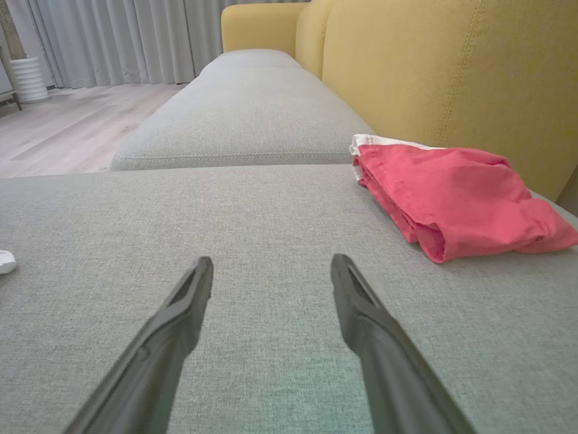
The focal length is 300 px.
the yellow backrest at [454, 66] depth: 0.48 meters
the wooden floor at [51, 126] depth: 1.89 meters
the surface at [140, 104] depth: 2.43 meters
the surface at [23, 240] depth: 0.22 meters
the surface at [434, 327] depth: 0.18 meters
the surface at [5, 147] depth: 1.56 meters
